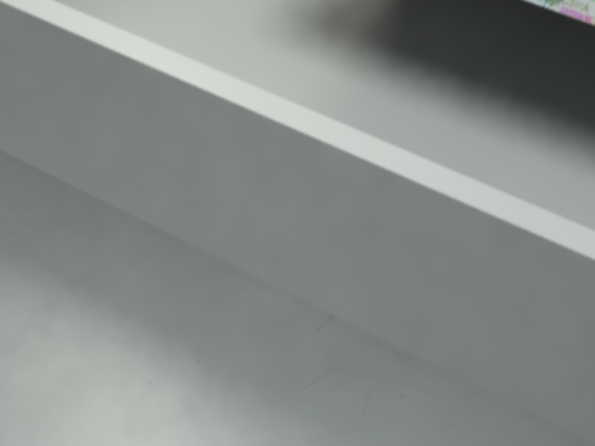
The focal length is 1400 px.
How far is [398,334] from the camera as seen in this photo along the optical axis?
49.6 centimetres

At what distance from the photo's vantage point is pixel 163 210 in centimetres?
54.0

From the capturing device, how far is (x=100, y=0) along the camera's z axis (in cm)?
67.4

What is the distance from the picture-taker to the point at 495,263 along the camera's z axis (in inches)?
17.68

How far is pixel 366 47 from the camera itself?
2.123 feet
